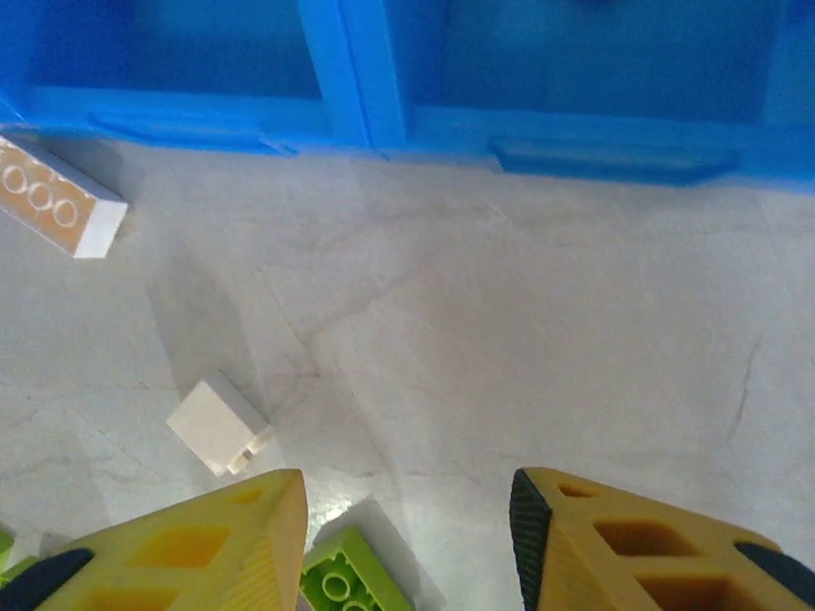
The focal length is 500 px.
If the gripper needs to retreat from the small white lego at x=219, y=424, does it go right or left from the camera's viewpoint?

Right

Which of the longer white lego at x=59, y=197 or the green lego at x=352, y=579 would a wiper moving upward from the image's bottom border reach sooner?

The green lego

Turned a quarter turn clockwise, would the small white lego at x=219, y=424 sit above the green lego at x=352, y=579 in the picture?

Yes

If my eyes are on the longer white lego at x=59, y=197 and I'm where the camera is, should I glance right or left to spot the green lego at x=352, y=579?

Right

